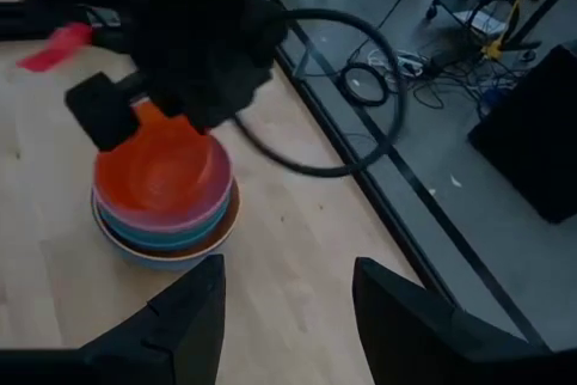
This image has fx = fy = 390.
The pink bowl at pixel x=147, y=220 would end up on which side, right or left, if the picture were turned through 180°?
right
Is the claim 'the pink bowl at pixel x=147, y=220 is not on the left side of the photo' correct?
no
